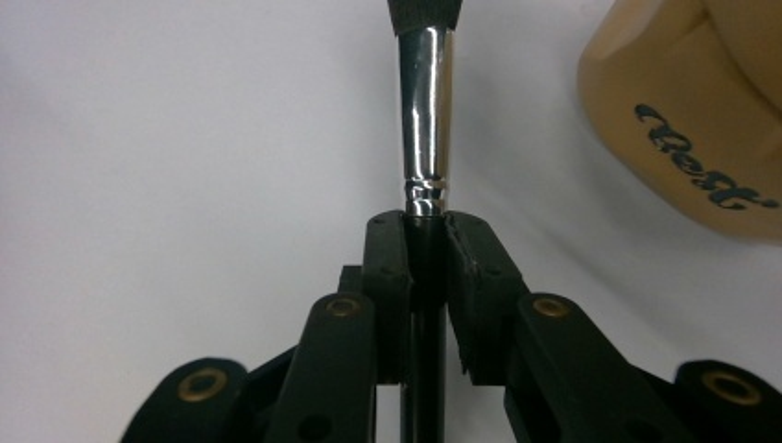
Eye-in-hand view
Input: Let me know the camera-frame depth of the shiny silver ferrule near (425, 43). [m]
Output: 0.082
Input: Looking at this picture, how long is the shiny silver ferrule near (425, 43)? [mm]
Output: 39
